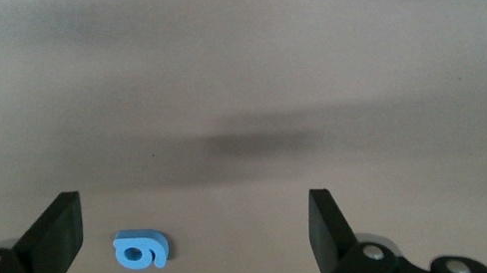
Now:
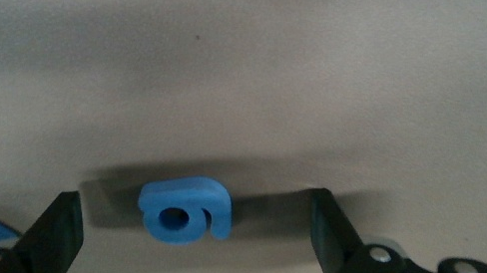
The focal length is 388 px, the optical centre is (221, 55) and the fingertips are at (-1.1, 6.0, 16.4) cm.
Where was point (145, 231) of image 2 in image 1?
[115, 258]
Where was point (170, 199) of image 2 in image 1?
[131, 242]
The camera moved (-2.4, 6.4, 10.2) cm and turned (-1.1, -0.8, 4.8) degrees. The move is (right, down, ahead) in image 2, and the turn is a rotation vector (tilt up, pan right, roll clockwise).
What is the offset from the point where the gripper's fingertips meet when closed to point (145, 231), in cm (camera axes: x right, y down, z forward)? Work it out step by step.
In image 1: (115, 258)
Lens distortion: small, but the parallax is too slight for a reliable depth
Depth: about 15.2 cm
Right of the camera = (x - centre x) * depth / focal length = (145 - 221) * 15.2 / 388 = -3.0 cm
Down from the camera = (y - centre y) * depth / focal length = (231 - 55) * 15.2 / 388 = 6.9 cm
From the fingertips = (right, down, depth) - fingertips = (-3.0, 6.9, 15.2) - (-1.1, 6.0, 16.4) = (-1.9, 0.9, -1.2) cm
Is that point where the fingertips would close? yes
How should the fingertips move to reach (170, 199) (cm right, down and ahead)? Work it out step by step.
In image 1: (131, 242)
Lens distortion: small, but the parallax is too slight for a reliable depth
Depth: about 13.7 cm
Right of the camera = (x - centre x) * depth / focal length = (170 - 221) * 13.7 / 388 = -1.8 cm
Down from the camera = (y - centre y) * depth / focal length = (199 - 55) * 13.7 / 388 = 5.1 cm
From the fingertips = (right, down, depth) - fingertips = (-1.8, 5.1, 13.7) - (-1.1, 6.0, 16.4) = (-0.7, -0.9, -2.7) cm
Is that point where the fingertips would close? maybe
